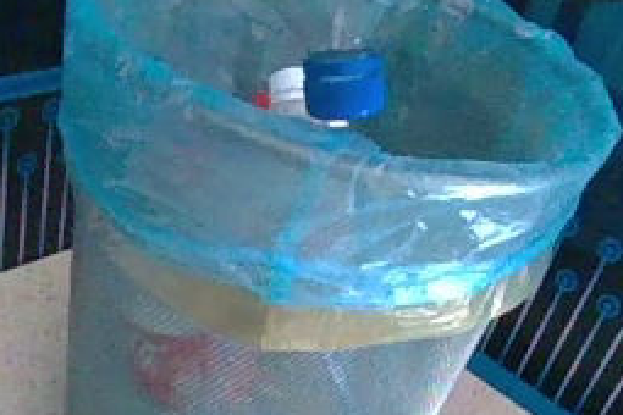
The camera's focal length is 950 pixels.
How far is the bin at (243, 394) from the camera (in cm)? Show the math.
Real size: about 21.6 cm
Opposite edges: (61, 134), (470, 358)
Apparent size = sqrt((470 - 61)^2 + (358 - 134)^2) = 466 px
Distance from the camera = focal length * real size / apparent size = 950 * 21.6 / 466 = 44.0 cm
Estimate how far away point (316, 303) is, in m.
0.39
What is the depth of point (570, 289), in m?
0.72
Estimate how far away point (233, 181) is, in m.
0.36
